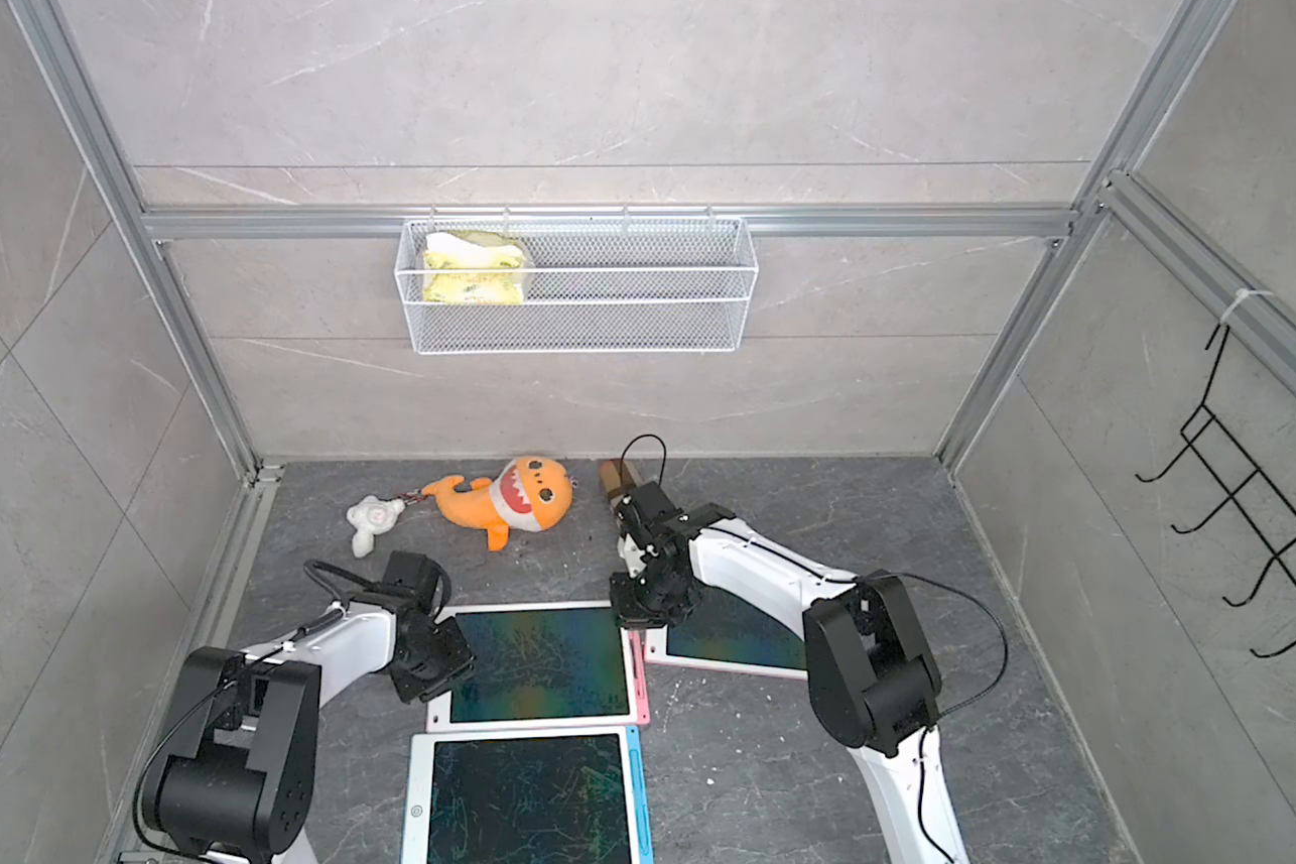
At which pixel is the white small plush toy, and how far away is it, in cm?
(370, 518), 110.0 cm
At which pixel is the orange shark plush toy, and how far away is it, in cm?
(527, 493), 106.9 cm
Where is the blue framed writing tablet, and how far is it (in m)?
(495, 812), 0.860 m
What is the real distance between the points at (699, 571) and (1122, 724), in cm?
60.2
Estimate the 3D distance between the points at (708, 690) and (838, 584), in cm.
37.5
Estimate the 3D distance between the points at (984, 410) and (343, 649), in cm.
105.2
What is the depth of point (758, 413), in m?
1.20
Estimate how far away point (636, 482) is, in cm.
115.2
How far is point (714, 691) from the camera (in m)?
0.96
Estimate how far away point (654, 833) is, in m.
0.85
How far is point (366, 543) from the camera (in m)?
1.10
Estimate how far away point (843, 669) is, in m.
0.59
